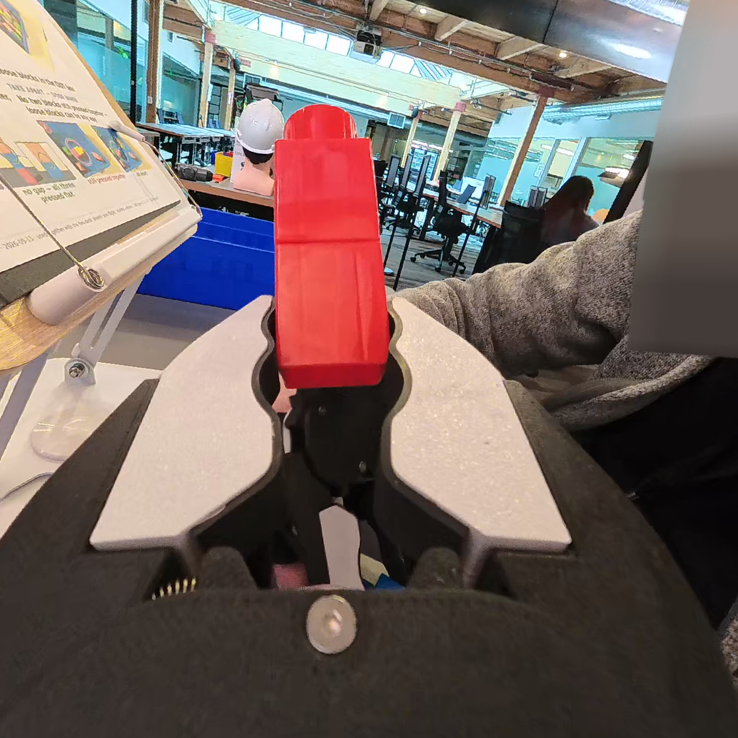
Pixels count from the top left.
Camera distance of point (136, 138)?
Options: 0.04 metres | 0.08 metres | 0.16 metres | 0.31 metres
0.31 metres

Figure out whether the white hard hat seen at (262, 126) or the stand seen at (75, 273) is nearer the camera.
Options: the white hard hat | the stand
the stand

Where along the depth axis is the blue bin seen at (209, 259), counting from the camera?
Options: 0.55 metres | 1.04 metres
0.55 metres

